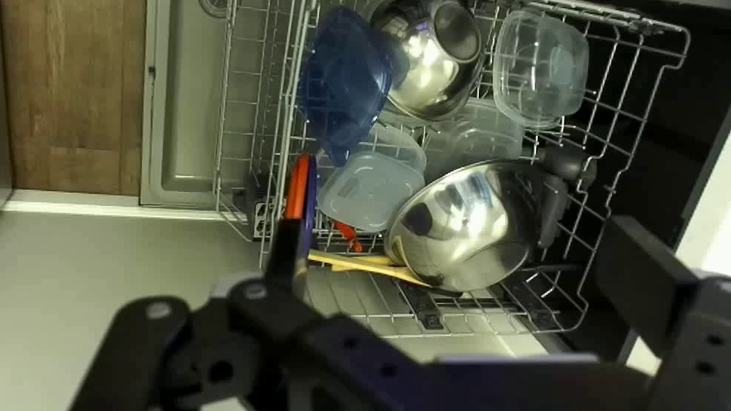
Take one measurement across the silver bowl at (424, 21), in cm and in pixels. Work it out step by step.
Actual span: about 13.2 cm
Opposite edges: (393, 63), (481, 41)
Span in the image = sqrt((481 - 393)^2 + (63 - 41)^2) = 91 px
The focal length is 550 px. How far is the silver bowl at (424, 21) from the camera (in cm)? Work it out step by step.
Depth = focal length * actual span / span in the image = 550 * 13.2 / 91 = 79.8 cm
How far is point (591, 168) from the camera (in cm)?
90.0
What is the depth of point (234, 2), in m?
1.05
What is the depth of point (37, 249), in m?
1.08
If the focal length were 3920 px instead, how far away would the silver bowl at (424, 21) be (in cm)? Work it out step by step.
Depth = focal length * actual span / span in the image = 3920 * 13.2 / 91 = 568.6 cm
